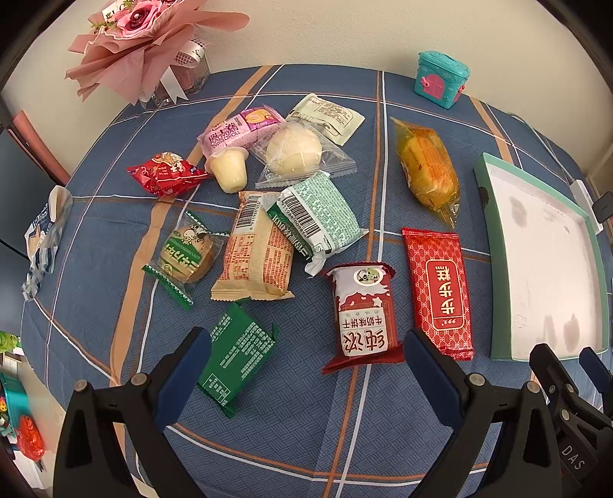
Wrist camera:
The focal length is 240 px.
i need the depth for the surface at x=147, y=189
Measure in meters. 0.207 m
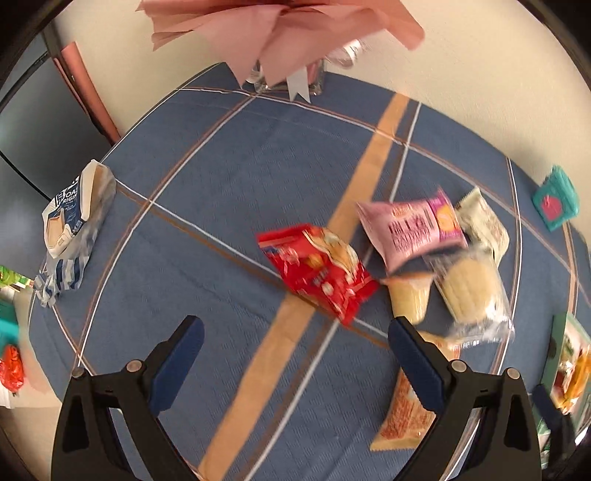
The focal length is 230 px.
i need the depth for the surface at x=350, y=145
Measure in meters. 0.243 m
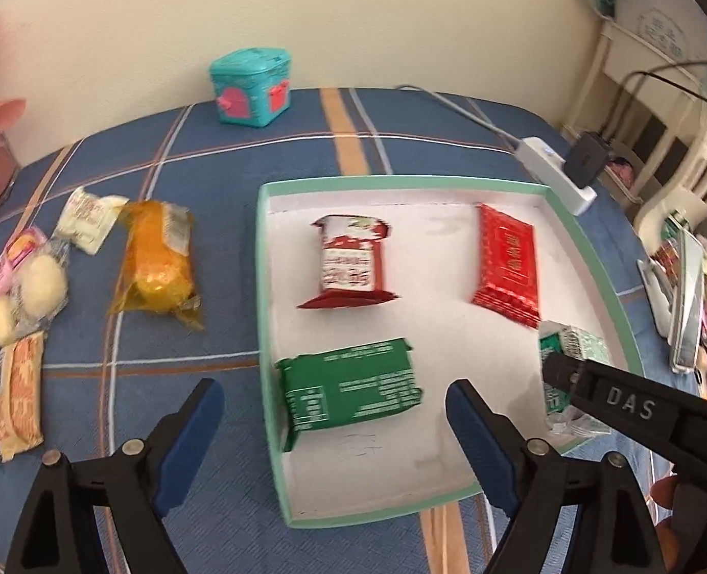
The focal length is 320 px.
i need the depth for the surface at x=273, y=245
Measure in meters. 0.233 m
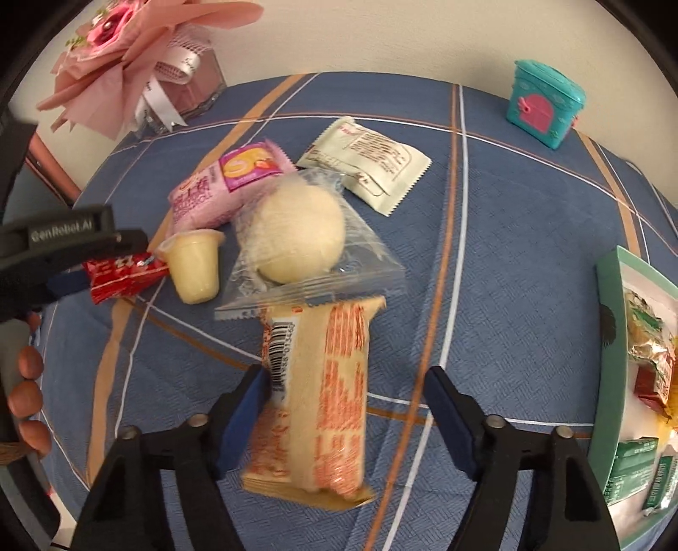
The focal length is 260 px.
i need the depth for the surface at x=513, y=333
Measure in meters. 0.126 m
